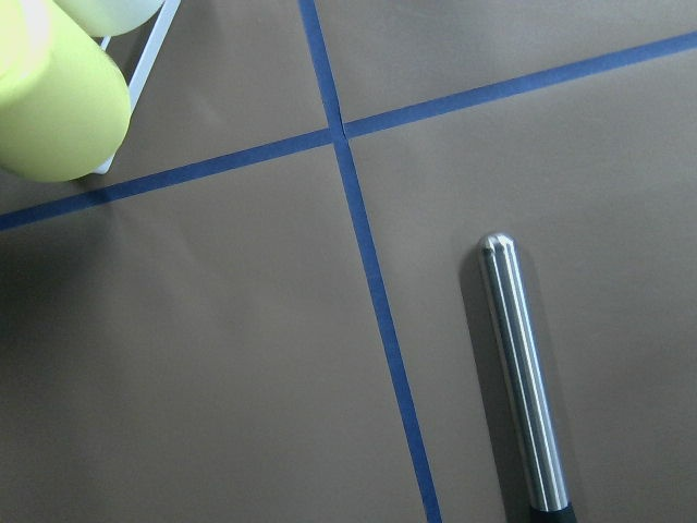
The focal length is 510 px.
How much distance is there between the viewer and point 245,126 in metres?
0.322

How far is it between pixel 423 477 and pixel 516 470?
0.062 metres

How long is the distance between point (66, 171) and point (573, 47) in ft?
0.964

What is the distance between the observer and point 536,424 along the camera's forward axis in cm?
31.1

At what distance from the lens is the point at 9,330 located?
34.0cm

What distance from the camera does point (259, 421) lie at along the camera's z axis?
338 millimetres

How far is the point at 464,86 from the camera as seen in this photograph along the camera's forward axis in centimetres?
31.5

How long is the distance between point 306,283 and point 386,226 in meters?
0.063

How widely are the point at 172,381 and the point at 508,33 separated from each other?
1.014 feet

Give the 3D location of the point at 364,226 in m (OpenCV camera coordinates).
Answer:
(0.010, -0.025, 0.325)

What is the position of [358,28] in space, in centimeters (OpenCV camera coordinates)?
(0.6, -14.6, 31.4)

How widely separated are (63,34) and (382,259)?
8.09 inches

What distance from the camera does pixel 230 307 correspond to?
332mm

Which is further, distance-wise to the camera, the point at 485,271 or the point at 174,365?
the point at 174,365

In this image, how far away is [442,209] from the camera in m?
0.321

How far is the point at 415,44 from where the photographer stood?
12.34 inches

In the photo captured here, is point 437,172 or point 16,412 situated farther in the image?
point 16,412

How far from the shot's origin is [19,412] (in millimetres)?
344

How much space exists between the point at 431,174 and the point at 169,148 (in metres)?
0.169

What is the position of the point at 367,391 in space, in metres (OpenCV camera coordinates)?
(0.012, 0.084, 0.333)

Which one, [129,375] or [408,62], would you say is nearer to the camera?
[408,62]
